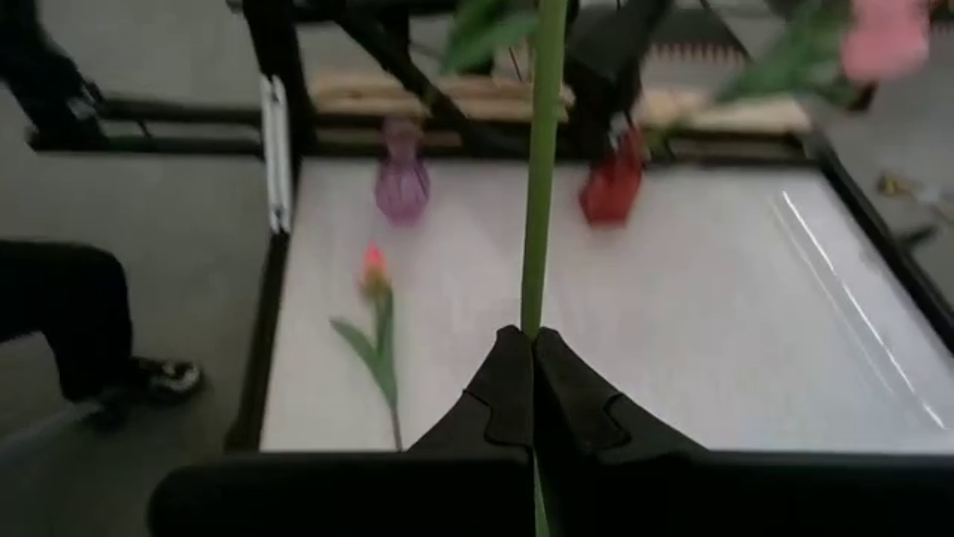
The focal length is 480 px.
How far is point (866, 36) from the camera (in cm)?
32.1
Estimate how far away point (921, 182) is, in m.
2.24
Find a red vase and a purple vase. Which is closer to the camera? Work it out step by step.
Red vase: at (607, 194), depth ≈ 54.9 cm
Purple vase: at (403, 188), depth ≈ 49.7 cm
Compare the depths: 49.7 < 54.9
Answer: purple vase
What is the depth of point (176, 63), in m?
1.91
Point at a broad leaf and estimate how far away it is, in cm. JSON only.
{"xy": [468, 52], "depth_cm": 35.5}
